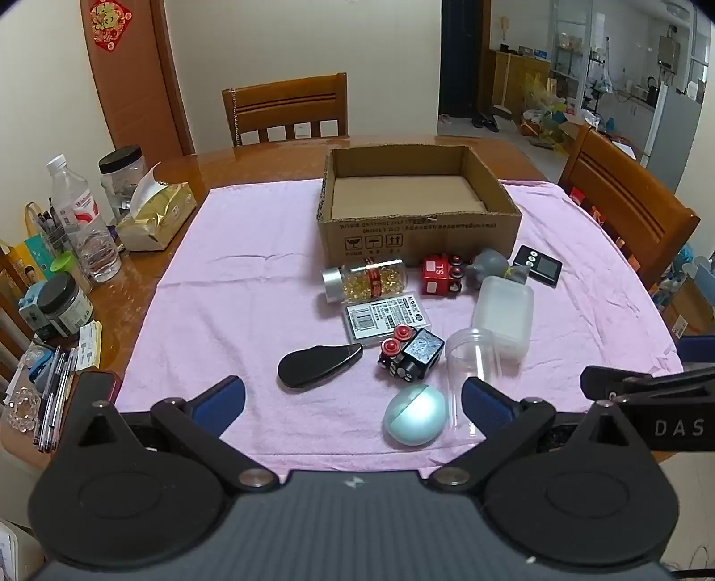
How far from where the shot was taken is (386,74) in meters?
1.796

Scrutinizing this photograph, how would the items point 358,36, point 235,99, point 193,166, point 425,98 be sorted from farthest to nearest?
point 425,98 → point 358,36 → point 235,99 → point 193,166

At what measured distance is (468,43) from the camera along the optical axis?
2820mm

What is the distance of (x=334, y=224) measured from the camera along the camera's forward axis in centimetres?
36.7

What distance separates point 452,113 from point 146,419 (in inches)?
159.32

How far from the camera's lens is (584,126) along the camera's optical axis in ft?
1.819

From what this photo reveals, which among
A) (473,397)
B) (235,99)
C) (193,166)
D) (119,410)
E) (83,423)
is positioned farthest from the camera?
(235,99)

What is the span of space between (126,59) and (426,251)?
1950 millimetres

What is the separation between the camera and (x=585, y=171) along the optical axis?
0.584 metres

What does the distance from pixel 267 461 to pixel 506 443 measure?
244 mm

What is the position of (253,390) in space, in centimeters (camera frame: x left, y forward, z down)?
(9.8, 30.9, 8.8)

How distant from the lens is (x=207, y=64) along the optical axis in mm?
1632

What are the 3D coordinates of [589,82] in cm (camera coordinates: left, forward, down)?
(-290.6, 265.6, -269.5)

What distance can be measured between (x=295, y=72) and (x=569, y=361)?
2200mm

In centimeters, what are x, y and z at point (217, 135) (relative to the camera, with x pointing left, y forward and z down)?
(98.0, 204.5, -118.7)

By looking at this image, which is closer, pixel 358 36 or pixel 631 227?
pixel 631 227

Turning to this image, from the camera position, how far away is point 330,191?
47.7 cm

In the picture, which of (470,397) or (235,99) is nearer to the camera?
(470,397)

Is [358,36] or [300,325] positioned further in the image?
[358,36]

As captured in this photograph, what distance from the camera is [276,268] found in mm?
427

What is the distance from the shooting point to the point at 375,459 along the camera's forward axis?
0.856 ft

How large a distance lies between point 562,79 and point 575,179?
3786 millimetres

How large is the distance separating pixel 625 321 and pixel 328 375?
15.43 inches
